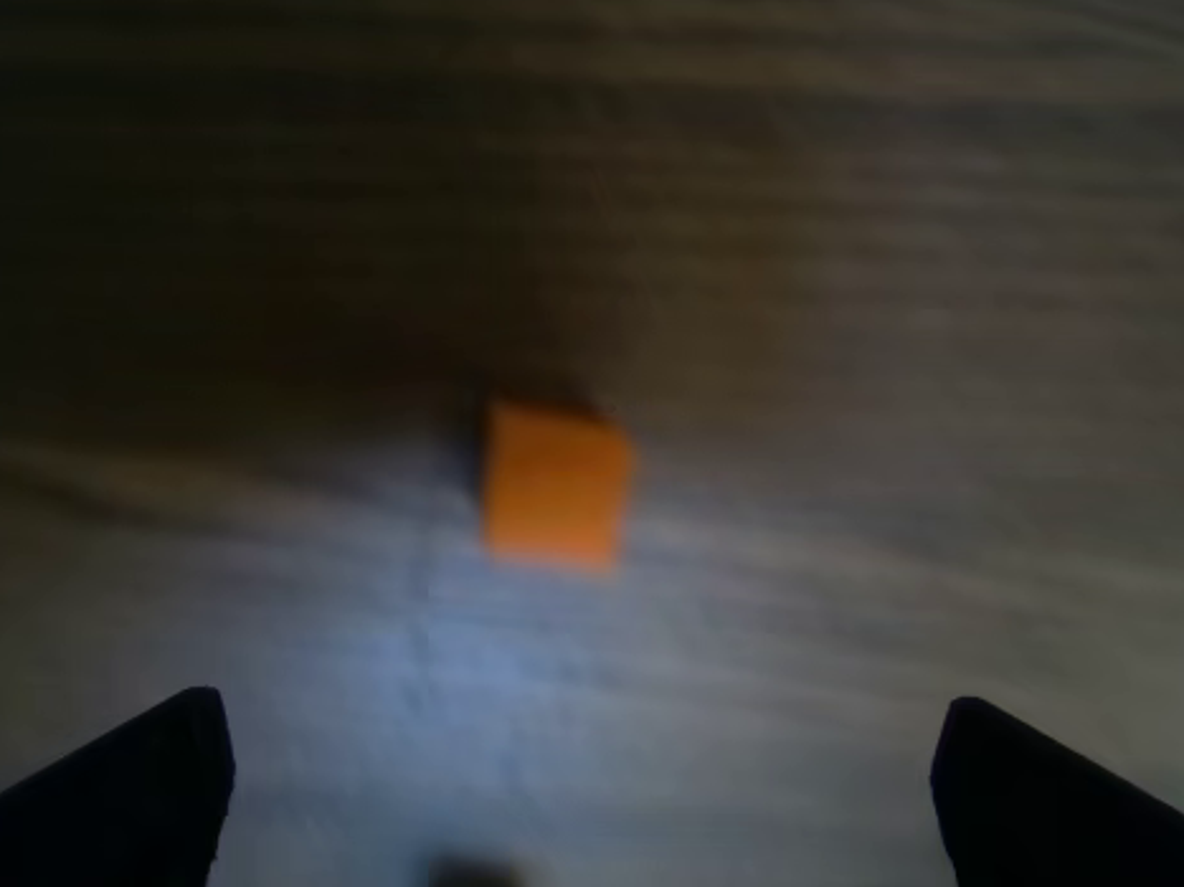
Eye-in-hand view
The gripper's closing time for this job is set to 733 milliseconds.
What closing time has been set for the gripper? 733 milliseconds
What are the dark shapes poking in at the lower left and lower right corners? The gripper's fingers
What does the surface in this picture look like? It looks like a dimly lit, greyish-brown surface with wood-like streaks, brighter toward the bottom.
Estimate the orange cube @ x=553, y=485's real width, not how big it looks in the image. [cm] Leave out the unit. 2.9
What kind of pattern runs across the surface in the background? Blurry, streaky wood-like grain
